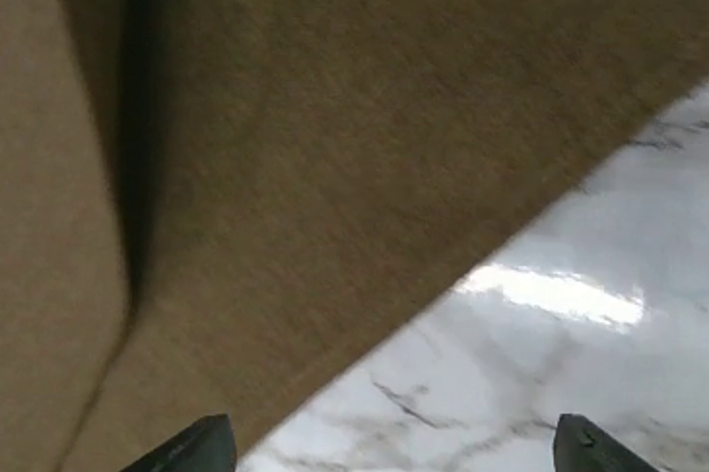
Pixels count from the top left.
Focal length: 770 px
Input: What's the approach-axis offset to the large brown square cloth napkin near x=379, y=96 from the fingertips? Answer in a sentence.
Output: Only counting the approach direction, the large brown square cloth napkin near x=379, y=96 is forward of the fingertip plane by 112 mm.
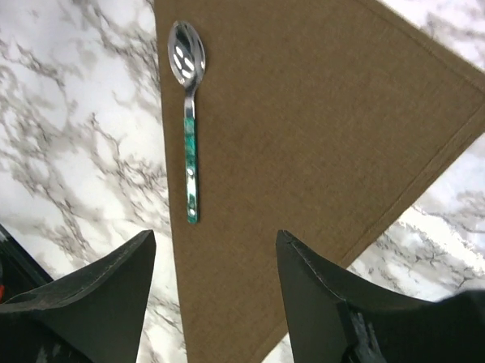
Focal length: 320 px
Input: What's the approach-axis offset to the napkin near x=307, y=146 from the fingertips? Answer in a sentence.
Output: Only counting the approach direction, the napkin near x=307, y=146 is forward of the fingertip plane by 162 mm.
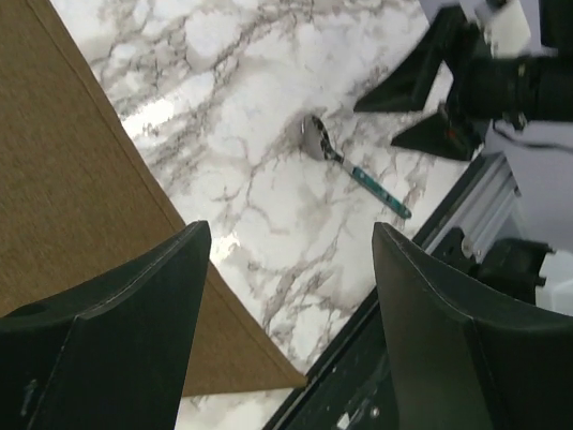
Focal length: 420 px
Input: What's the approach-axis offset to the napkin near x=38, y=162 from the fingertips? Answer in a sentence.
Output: Only counting the approach direction, the napkin near x=38, y=162 is forward of the fingertip plane by 119 mm.
